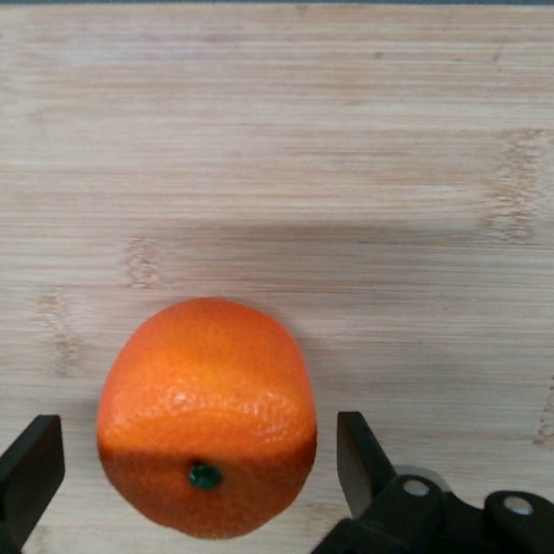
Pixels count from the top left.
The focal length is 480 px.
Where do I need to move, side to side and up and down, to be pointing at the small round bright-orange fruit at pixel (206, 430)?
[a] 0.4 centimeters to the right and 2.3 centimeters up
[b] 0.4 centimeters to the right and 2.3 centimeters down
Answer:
a
